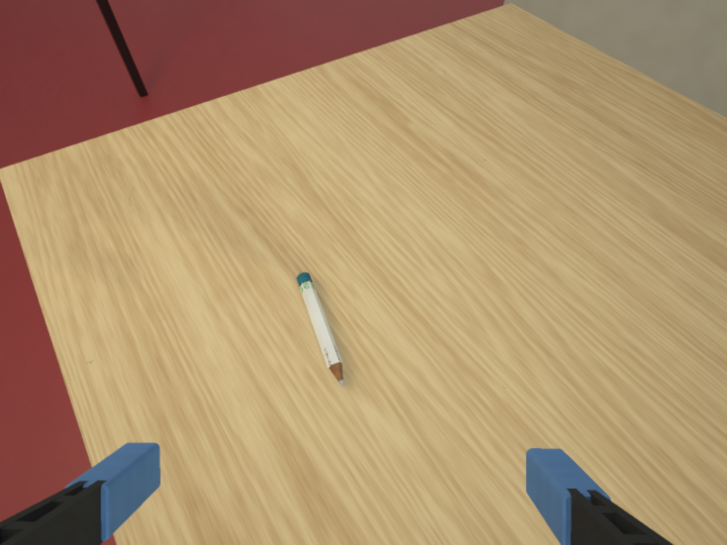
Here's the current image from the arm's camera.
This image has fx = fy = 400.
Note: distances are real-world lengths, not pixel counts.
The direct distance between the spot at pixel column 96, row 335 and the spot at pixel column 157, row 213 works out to 11.1 centimeters.
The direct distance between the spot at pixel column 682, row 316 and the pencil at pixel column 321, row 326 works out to 26.7 centimeters.
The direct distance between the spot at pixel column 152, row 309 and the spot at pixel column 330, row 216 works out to 15.2 centimeters.
